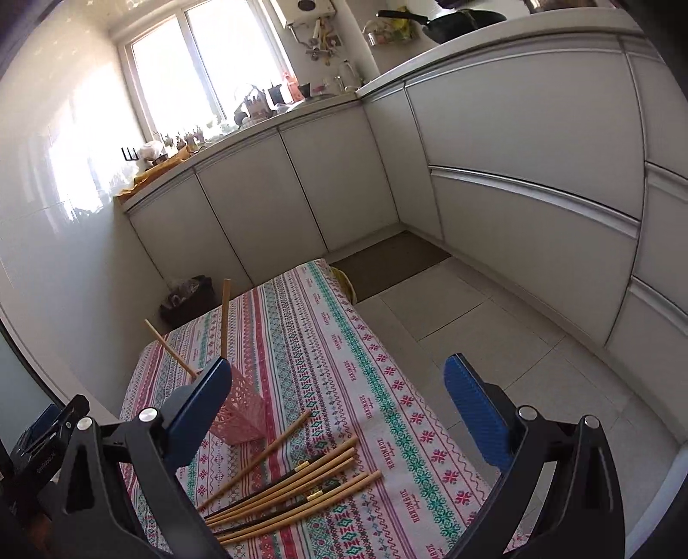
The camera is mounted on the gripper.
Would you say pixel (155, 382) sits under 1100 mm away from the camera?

Yes.

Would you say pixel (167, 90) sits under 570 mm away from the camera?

No.

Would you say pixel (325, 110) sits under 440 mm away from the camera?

No.

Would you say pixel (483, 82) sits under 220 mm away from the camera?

No.

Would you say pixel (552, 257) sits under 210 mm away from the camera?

No.

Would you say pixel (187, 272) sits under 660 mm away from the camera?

No.

